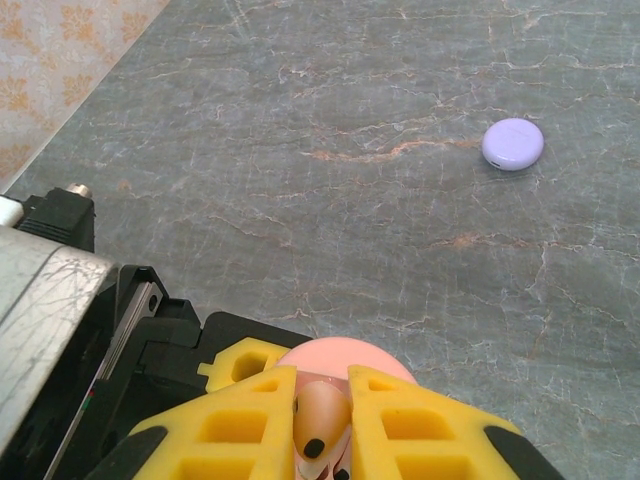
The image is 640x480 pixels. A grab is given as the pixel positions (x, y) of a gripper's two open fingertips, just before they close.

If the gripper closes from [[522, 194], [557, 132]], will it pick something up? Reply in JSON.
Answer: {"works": false, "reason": "slips"}

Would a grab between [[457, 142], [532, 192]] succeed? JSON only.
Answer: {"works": false, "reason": "slips"}

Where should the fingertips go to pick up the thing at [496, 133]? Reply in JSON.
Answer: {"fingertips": [[469, 143], [554, 158]]}

